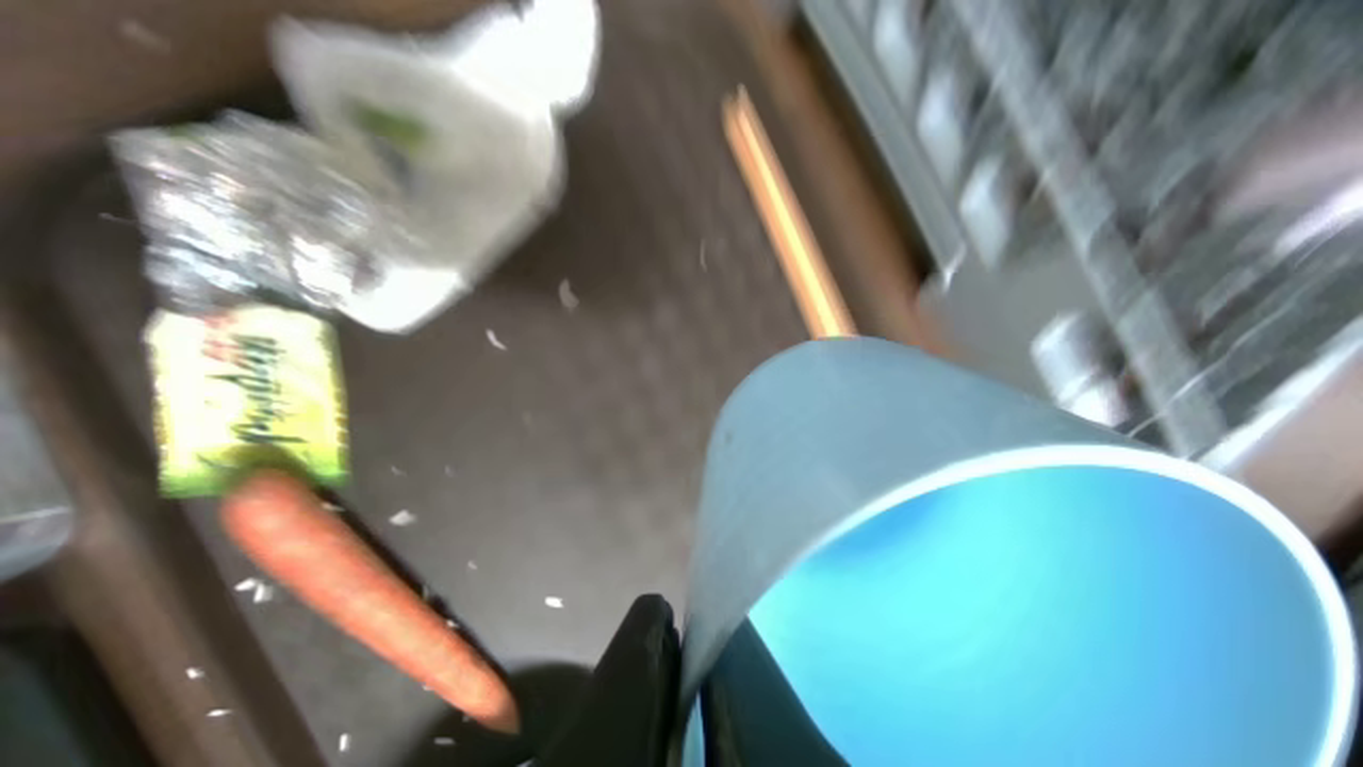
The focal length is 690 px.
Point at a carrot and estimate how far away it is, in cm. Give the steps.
Position in the image: (290, 535)
Opposite edges: (240, 486), (494, 729)
Apparent size = √((494 - 240)² + (729 - 486)²) = 352 px
True size ≈ 12.7 cm
Depth = focal length · true size / apparent size = 690 · 12.7 / 352 = 24.9 cm
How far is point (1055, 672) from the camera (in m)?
0.117
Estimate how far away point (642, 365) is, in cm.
30.1
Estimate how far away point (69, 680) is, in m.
0.221
